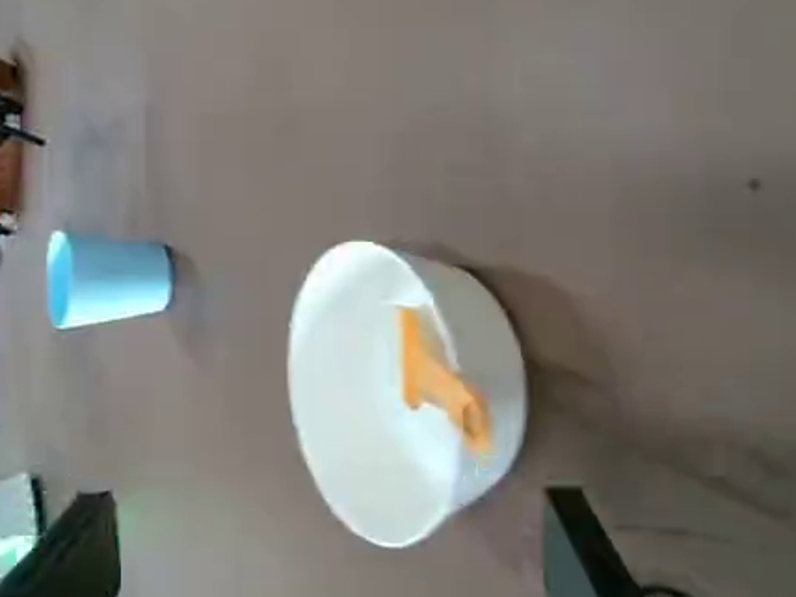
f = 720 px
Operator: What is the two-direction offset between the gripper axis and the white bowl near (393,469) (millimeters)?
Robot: 15 mm to the right, then 61 mm down
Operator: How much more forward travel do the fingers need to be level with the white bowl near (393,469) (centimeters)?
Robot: 14.8 cm
